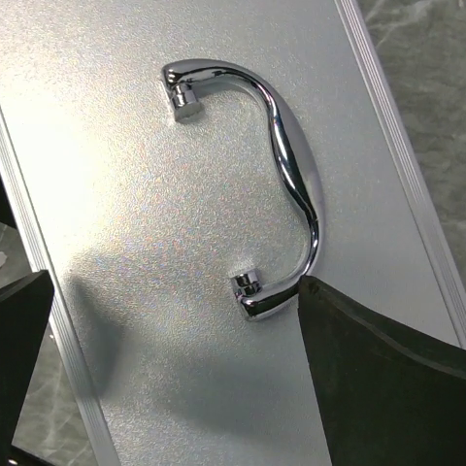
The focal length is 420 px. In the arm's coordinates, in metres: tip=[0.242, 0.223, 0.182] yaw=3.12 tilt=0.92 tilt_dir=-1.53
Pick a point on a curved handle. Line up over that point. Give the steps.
Curved handle: at (189, 75)
Spot straight below the gripper: (176, 280)
Offset right in the image ≈ 0.006 m
Offset up in the image ≈ 0.078 m
Image right, in the arm's axes = (cos(yaw), sin(yaw)) = (cos(3.12), sin(3.12)) = (-1.000, 0.022)
Image up, in the arm's axes = (-sin(yaw), cos(yaw)) = (-0.022, -1.000)
Move = offset right × image right + offset up × image up = 0.006 × (-1.000, 0.022) + 0.078 × (-0.022, -1.000) = (-0.008, -0.078) m
Target = tip + move = (0.242, 0.223) + (-0.008, -0.078) = (0.234, 0.145) m
Length of the move = √((-0.008)² + (-0.078)²) = 0.078 m
Lined up already (within 0.02 m)? 0.078 ≥ 0.02, so no
